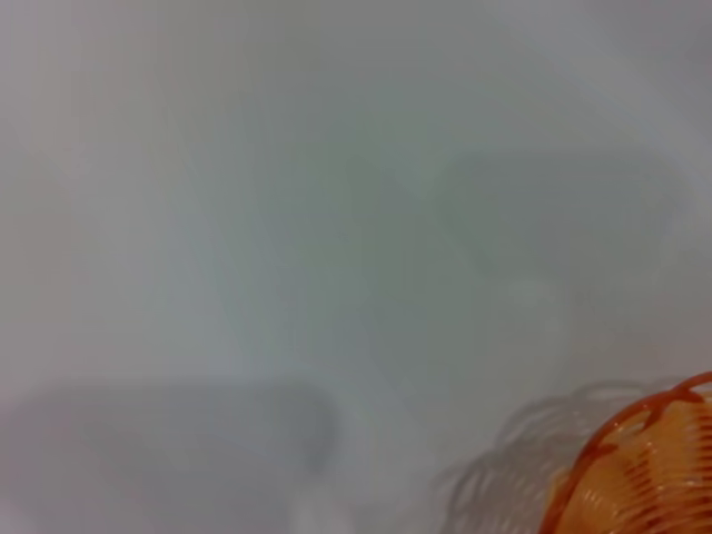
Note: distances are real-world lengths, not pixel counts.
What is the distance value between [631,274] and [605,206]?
31mm

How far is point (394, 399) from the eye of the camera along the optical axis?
0.232 meters

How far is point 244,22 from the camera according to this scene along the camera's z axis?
296 mm

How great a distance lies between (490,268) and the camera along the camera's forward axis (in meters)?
0.260

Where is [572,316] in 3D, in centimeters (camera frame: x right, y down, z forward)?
(8.4, 1.8, 25.6)

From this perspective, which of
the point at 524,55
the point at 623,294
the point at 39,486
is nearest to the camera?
the point at 39,486

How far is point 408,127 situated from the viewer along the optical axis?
0.284 metres

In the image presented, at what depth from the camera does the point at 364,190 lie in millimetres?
268

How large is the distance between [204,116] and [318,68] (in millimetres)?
55

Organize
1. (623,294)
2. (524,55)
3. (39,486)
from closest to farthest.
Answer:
(39,486)
(623,294)
(524,55)

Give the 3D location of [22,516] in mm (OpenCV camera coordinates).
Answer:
(-95, 72, 199)

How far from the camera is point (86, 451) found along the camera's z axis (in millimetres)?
210

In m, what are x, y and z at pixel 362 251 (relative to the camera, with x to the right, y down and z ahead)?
(0.005, -0.007, 0.255)

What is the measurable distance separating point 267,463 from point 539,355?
104 millimetres

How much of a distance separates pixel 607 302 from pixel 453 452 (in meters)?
0.088

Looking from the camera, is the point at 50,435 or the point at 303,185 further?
the point at 303,185

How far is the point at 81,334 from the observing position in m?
0.226

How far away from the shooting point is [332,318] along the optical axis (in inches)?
9.51

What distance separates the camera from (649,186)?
0.289 metres

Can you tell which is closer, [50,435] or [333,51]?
[50,435]

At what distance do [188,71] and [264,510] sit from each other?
17.5 centimetres

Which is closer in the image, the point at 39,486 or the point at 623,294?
the point at 39,486

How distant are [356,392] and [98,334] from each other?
8.8cm
